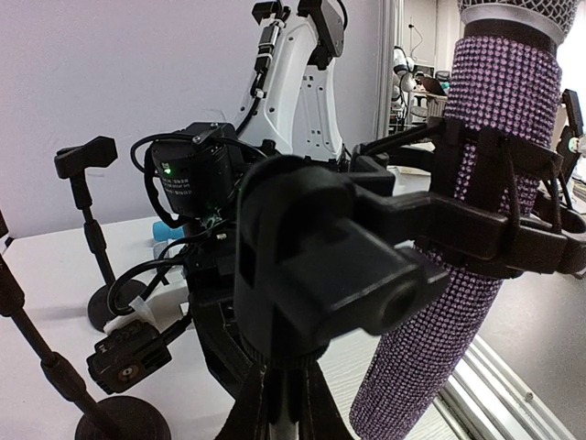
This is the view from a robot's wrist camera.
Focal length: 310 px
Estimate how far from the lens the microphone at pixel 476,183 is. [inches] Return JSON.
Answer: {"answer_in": 3.4}
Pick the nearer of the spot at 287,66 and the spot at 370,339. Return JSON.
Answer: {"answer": "spot at 287,66"}
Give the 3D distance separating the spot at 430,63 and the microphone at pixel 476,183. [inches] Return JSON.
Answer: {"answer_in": 214.7}
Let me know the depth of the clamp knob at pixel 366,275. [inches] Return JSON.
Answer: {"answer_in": 1.9}
